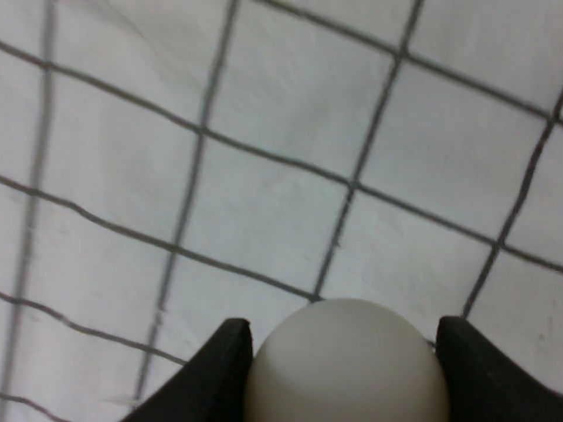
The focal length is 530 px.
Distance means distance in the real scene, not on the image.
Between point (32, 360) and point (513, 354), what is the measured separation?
0.169 m

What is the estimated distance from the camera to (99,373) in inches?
7.77

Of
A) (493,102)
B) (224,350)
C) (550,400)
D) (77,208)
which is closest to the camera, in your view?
(550,400)

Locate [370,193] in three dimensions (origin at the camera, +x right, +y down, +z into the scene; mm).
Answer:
(28, -5, 164)

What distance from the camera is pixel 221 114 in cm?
16.3

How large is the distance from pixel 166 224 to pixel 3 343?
0.260ft

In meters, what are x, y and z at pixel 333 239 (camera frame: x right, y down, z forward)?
(0.017, 0.009, 0.170)

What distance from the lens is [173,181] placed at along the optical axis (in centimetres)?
17.2

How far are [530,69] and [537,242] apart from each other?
0.053 metres

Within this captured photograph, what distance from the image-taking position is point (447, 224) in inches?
6.44

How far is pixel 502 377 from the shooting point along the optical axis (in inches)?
3.36

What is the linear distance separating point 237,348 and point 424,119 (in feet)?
0.297

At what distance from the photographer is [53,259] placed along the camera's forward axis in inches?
7.35

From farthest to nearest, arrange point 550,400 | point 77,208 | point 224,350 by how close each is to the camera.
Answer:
point 77,208 > point 224,350 > point 550,400

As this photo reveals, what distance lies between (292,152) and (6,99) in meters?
0.089

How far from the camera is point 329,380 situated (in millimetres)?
97

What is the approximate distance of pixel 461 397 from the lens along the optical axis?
9.5 cm

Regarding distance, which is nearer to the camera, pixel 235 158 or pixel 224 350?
pixel 224 350

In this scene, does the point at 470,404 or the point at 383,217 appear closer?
the point at 470,404

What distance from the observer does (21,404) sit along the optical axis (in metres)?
0.206

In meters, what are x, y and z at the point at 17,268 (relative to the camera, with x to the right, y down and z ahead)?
(-0.090, 0.020, 0.190)

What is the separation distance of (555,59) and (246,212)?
0.101 metres

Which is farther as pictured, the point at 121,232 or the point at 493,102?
the point at 121,232
